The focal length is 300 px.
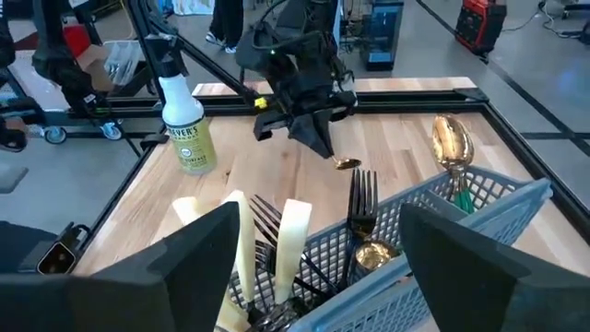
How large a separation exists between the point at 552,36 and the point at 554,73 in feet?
3.025

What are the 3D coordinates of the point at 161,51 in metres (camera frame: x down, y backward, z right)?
(-0.163, -0.433, -0.192)

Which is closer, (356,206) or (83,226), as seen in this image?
(356,206)

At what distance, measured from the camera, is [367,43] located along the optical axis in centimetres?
257.2

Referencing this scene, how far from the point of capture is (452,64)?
2575mm

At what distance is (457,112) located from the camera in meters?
0.672

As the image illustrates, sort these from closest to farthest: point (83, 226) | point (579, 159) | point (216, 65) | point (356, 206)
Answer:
point (356, 206) → point (83, 226) → point (216, 65) → point (579, 159)

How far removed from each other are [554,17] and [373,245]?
4.452m

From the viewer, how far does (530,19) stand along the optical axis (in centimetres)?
326.9

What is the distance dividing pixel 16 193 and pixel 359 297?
2.080 metres

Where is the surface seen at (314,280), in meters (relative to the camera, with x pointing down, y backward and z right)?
(0.117, -0.298, 0.021)

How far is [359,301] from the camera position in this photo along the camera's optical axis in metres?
0.175

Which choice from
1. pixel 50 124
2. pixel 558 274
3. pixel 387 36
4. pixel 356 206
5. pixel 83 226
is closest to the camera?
pixel 558 274

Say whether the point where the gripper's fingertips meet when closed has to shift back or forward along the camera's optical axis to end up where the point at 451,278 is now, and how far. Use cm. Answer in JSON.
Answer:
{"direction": "back", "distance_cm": 3.2}

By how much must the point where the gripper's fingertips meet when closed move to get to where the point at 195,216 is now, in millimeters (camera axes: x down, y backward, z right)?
(20, -107, -81)

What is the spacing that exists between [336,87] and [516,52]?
3.073 metres

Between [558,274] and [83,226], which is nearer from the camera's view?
[558,274]

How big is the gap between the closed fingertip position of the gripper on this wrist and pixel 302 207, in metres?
0.086

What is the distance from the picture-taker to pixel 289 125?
1.587 feet

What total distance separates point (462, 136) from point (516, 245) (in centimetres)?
19.0

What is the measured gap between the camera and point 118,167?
1.705 meters

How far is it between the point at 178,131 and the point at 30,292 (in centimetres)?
49.5

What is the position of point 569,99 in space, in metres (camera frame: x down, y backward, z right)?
(-0.444, -2.054, 1.911)

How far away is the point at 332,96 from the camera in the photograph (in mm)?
501

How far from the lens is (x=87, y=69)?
1.661 meters

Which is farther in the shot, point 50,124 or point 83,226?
point 50,124

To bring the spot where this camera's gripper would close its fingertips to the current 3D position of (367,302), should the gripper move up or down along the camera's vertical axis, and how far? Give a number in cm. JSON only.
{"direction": "down", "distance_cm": 7.6}
